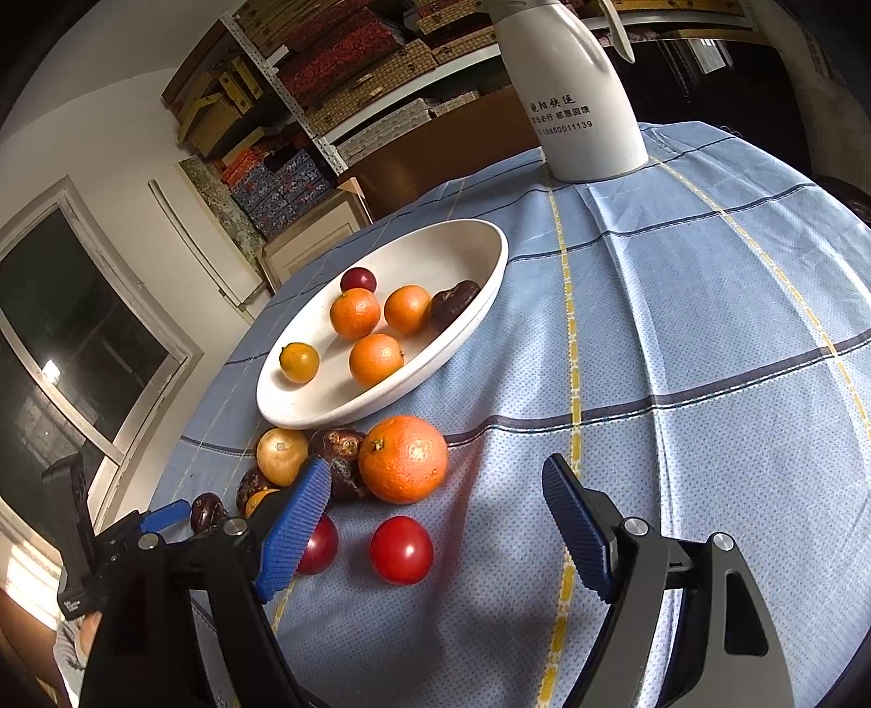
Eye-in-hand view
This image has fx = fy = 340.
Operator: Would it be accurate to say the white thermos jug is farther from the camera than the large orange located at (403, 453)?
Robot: Yes.
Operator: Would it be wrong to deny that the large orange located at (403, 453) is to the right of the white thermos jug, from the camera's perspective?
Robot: No.
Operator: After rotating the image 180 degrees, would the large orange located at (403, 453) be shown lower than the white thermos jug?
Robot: No.
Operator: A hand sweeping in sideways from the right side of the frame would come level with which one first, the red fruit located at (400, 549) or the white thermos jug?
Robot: The white thermos jug.
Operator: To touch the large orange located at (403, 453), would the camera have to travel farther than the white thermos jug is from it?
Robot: No.
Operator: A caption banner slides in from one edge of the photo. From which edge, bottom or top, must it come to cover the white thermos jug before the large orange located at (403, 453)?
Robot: Top.
